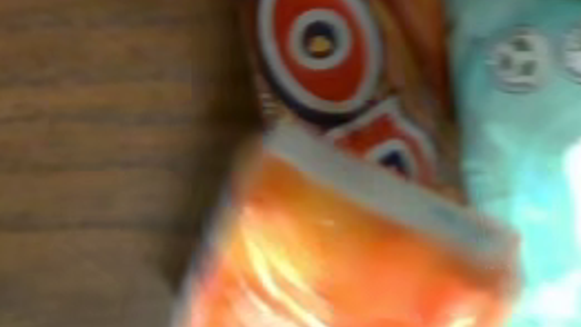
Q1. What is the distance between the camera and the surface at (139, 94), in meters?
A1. Somewhere near 0.18 m.

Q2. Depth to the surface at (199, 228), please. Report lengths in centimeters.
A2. Roughly 18 cm.

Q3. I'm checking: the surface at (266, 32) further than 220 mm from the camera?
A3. No

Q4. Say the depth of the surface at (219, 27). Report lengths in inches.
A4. Its depth is about 7 in.

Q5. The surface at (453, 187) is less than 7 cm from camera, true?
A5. No

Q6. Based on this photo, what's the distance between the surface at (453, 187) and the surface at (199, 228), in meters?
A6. That's roughly 0.06 m.

